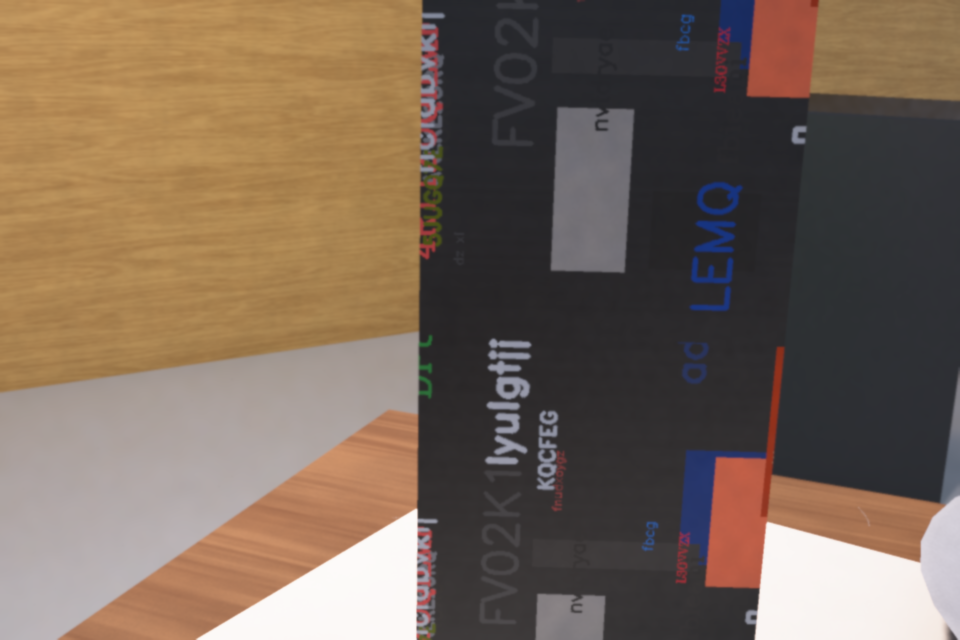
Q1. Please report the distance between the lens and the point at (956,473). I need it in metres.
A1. about 2.349 meters

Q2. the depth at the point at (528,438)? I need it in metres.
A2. about 0.225 meters

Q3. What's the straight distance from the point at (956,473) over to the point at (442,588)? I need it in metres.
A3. about 2.340 meters

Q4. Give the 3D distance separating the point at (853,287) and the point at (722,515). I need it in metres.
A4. about 2.021 meters

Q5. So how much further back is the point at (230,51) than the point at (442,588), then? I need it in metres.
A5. about 2.523 meters

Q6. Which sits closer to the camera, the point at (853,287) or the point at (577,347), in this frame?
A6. the point at (577,347)

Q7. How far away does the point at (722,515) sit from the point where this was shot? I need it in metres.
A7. about 0.229 meters

